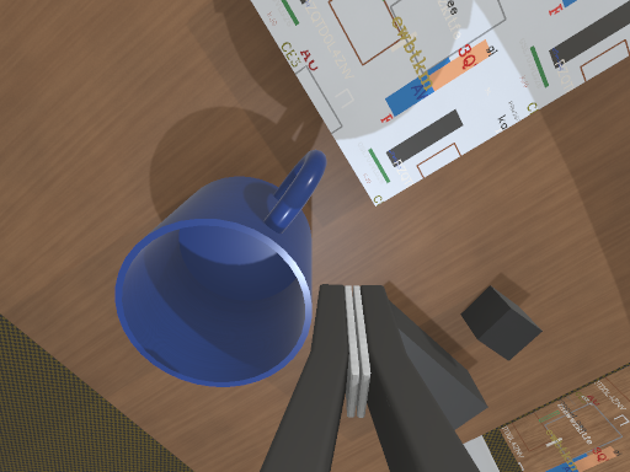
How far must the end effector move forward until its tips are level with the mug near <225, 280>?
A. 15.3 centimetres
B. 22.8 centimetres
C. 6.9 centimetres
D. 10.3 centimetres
D
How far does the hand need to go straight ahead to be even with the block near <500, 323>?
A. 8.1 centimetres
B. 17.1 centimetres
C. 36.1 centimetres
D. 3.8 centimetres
A
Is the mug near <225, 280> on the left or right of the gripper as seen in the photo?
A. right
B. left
B
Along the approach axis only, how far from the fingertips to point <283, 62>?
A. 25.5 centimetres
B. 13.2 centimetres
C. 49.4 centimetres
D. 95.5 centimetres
B
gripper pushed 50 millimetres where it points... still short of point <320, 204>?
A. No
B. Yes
B
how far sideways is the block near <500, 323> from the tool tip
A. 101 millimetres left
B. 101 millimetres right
B
